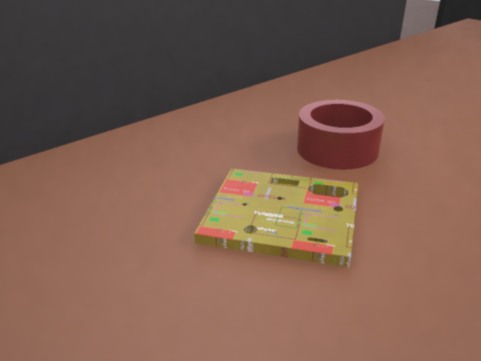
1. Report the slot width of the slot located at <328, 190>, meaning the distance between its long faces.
2.2 cm
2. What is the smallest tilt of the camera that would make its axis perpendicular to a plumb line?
31°
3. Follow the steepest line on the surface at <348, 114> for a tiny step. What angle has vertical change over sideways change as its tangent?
90°
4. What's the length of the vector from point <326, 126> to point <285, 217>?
14.8 cm
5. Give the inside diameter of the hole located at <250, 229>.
1.3 cm
